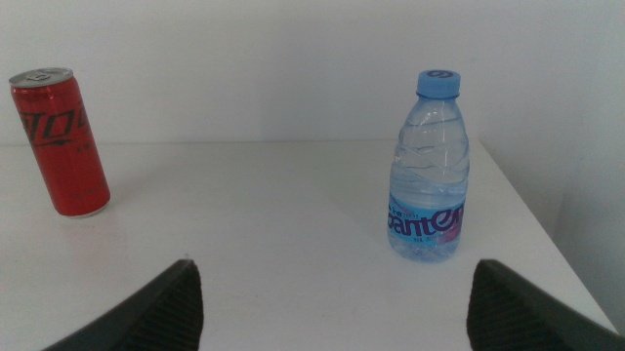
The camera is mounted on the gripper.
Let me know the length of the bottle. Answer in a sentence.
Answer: I'd say 16.5 cm.
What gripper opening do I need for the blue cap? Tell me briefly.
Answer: Around 3.1 cm, I'd say.
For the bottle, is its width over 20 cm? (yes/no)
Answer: no
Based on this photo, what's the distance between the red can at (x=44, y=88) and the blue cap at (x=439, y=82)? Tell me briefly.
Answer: 34.7 cm or so.
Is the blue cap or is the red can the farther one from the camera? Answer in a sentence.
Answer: It's the red can.
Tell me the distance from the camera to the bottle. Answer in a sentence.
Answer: The depth is 36.0 cm.
